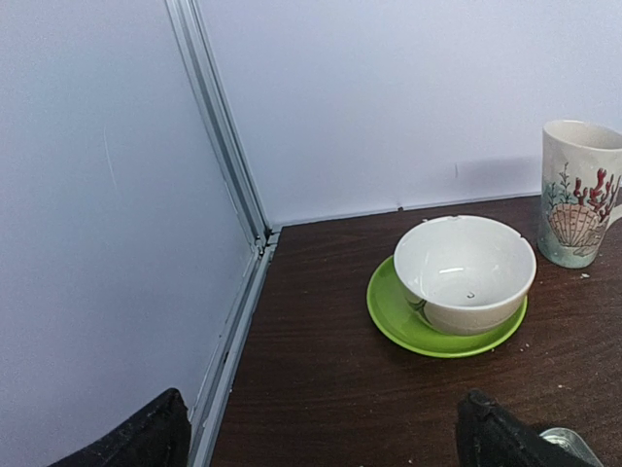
Okay, the spot at pixel (x=120, y=131) versus the spot at pixel (x=79, y=263): which one's closer to the camera? -> the spot at pixel (x=79, y=263)
I'd like the distance from the camera to the spot at pixel (x=307, y=349). Roughly is fine. Say it as you would aloud. -> two hundred eighty-nine millimetres
Kindly provide the distance between the shell-print mug at (x=577, y=196) and the green saucer at (x=393, y=315). Roughly is fine. Say it as you would aloud. -> two hundred nine millimetres
How far is the shell-print mug at (x=577, y=196) from where the picture was taken? Roughly is fine. Say it as you would aloud. -> two hundred thirty-four millimetres
How much farther into the scene does the spot at pixel (x=210, y=21) lie than the green saucer at (x=393, y=315)? Roughly is fine. Say it as you would aloud. -> seventy-one millimetres
Verify: the spot at pixel (x=281, y=231) has smaller depth from the camera than the spot at pixel (x=549, y=311). Write 1 for yes and 0 for no. -> 0
